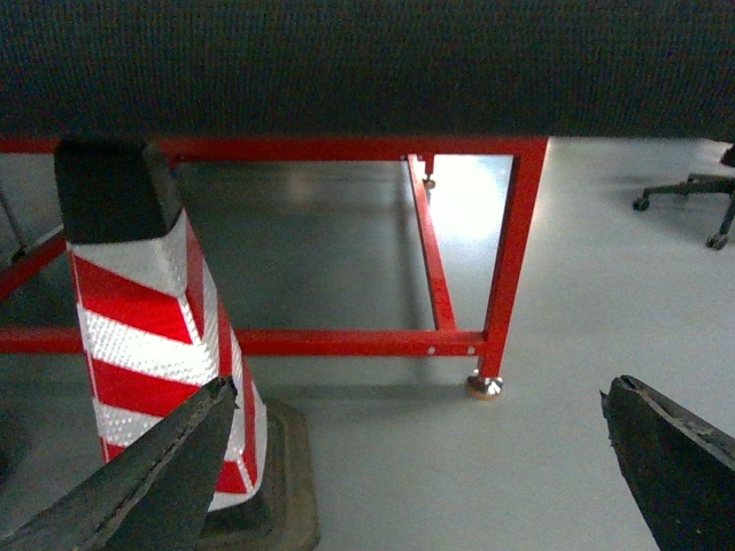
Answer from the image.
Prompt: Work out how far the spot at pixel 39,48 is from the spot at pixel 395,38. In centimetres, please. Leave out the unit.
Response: 9.1

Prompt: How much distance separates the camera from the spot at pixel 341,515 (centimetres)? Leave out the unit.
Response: 77.0

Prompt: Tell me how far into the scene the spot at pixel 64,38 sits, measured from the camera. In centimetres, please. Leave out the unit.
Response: 11.5

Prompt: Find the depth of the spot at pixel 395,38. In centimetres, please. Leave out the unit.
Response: 11.4

